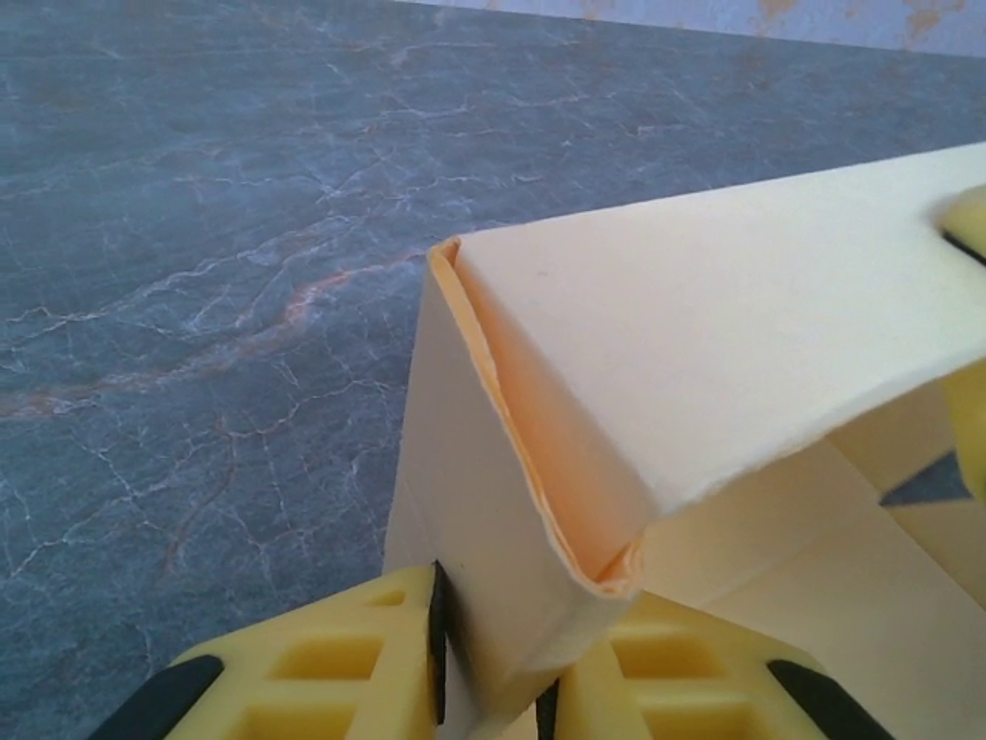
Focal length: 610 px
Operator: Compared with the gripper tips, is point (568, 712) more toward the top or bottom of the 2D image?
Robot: Bottom.
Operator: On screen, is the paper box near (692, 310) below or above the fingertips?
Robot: Above.
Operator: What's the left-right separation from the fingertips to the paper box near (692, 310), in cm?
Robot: Right by 2.2 cm.
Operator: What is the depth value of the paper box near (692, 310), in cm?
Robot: Approx. 6.6 cm.
